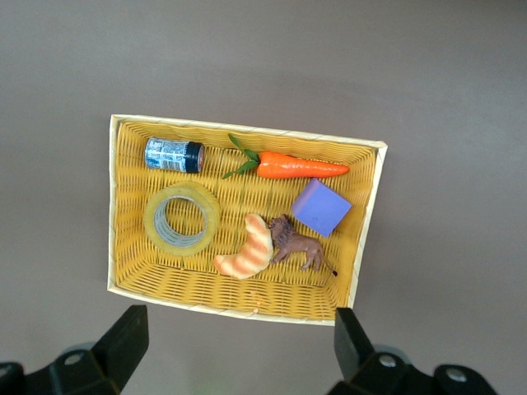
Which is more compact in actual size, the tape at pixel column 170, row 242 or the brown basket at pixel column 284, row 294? the tape
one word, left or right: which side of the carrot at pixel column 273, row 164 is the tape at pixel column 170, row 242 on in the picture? left
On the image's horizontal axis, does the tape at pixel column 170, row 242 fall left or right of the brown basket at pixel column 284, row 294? left
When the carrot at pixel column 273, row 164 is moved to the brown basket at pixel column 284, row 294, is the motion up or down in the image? down
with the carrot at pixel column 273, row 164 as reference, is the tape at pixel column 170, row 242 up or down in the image down
